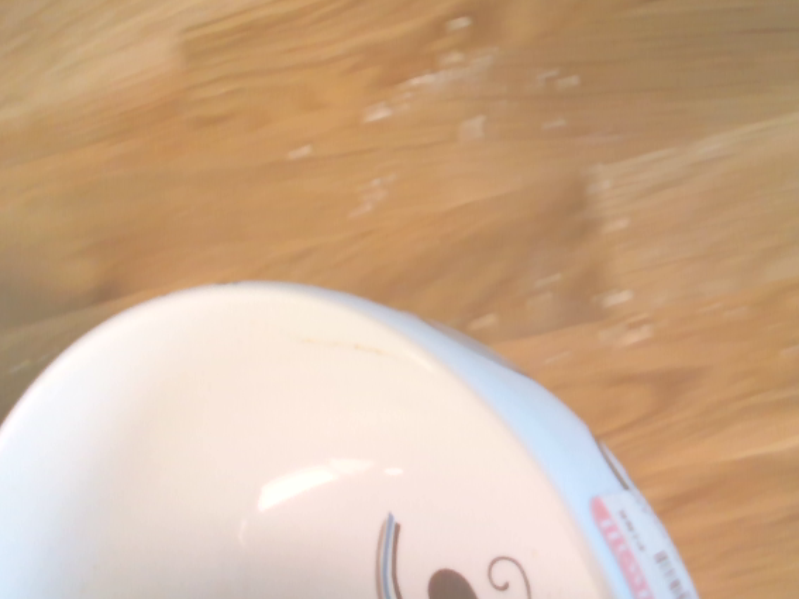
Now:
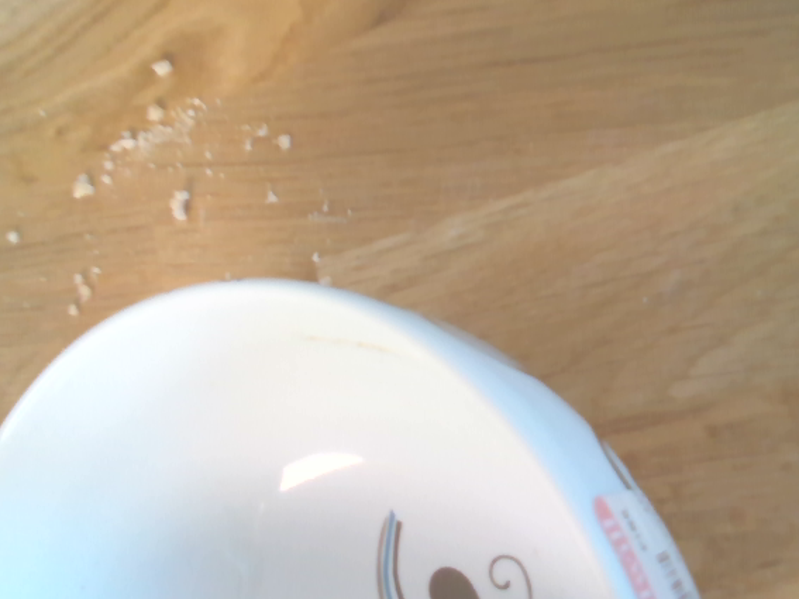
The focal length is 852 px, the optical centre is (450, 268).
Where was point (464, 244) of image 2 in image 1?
[728, 156]
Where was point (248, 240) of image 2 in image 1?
[538, 153]
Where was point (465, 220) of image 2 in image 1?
[729, 139]
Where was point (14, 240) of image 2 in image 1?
[306, 152]
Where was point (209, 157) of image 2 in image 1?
[504, 90]
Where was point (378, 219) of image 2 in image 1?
[654, 138]
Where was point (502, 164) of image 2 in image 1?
[759, 101]
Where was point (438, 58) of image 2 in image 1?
[707, 26]
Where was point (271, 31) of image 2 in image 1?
[560, 0]
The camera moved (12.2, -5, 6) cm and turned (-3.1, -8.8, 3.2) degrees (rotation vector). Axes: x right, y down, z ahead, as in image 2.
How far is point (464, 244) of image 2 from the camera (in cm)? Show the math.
Match in image 1: (728, 156)
Lens distortion: small
With the camera's turn undone = (728, 156) rotated by (3.1, 8.8, -3.2) degrees = (876, 79)
Shift in x = 876 - 464 = 412 px
Pixels from centre = 876 - 450 = 426 px
Depth = (focal length * move right - pixels from centre * move ahead) / shift = (852 * 12.2 - 426 * 6) / 412 = (10394.4 - 2556) / 412 = 7838.4 / 412 = 19.0 cm
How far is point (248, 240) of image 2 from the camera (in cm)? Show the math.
Match in image 1: (538, 153)
Lens distortion: small
With the camera's turn undone = (538, 153) rotated by (3.1, 8.8, -3.2) degrees = (667, 93)
Shift in x = 667 - 248 = 419 px
Pixels from centre = 667 - 450 = 217 px
Depth = (focal length * move right - pixels from centre * move ahead) / shift = (852 * 12.2 - 217 * 6) / 419 = (10394.4 - 1302) / 419 = 9092.4 / 419 = 21.7 cm
